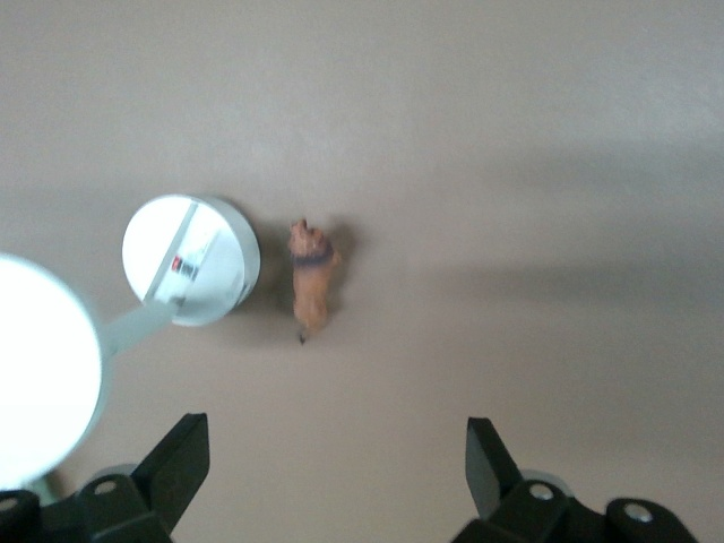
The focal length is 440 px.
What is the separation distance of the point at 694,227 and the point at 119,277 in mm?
525

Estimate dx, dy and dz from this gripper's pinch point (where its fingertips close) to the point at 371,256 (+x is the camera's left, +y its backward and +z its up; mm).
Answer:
(-16, -234, 81)

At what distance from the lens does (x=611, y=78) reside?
0.334 metres

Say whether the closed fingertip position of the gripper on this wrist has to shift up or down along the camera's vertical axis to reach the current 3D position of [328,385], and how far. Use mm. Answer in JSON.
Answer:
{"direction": "down", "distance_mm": 47}

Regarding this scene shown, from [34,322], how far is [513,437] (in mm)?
395

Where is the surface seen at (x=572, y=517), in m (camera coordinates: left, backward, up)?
(-0.048, -0.100, -0.056)

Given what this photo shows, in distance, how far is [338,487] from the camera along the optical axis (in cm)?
46.9

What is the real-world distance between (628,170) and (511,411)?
0.236m

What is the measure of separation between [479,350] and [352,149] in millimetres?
214

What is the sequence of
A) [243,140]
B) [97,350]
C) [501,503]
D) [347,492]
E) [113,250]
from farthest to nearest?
[347,492] > [113,250] > [243,140] > [97,350] > [501,503]

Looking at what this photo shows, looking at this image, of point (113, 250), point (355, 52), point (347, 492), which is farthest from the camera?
point (347, 492)

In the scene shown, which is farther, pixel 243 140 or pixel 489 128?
pixel 243 140

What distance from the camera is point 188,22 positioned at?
367mm

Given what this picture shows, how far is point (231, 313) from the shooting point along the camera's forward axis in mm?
435

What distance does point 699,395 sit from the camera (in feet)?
1.274

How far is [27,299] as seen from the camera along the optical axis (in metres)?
0.211

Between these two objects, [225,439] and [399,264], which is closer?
[399,264]

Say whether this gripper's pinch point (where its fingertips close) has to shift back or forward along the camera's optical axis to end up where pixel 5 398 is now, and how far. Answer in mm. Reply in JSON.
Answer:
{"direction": "forward", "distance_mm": 50}

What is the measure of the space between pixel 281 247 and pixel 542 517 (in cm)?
34.5

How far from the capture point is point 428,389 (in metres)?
0.425

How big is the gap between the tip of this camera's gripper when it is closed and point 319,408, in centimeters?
29.5

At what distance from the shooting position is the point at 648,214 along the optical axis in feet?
1.167

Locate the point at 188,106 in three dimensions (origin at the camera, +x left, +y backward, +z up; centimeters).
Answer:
(15.7, -38.6, 15.0)

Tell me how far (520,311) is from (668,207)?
143mm

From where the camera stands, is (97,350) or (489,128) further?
(489,128)

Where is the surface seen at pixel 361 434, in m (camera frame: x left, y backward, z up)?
(0.004, -0.449, -0.162)

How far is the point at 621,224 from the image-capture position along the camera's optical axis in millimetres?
361
